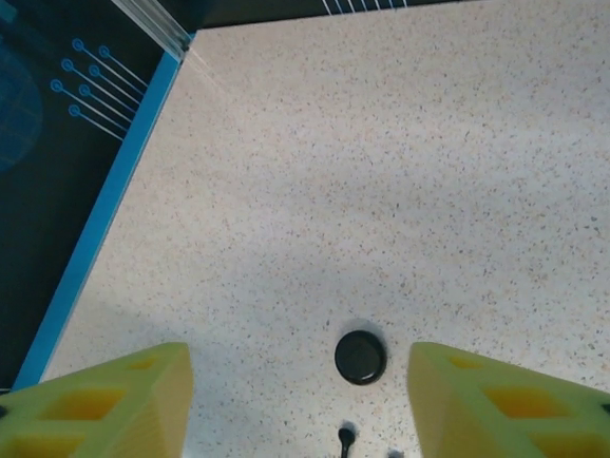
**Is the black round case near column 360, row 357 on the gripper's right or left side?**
Right.

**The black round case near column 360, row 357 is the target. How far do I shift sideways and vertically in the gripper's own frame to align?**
Right: 2.3 in; down: 8.5 in.

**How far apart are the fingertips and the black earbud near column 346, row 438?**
Approximately 12.9 in.

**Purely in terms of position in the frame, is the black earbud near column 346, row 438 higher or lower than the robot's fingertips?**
Lower.

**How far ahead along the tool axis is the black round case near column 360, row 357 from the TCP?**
Approximately 8.3 in.

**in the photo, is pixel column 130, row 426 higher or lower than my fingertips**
Lower.

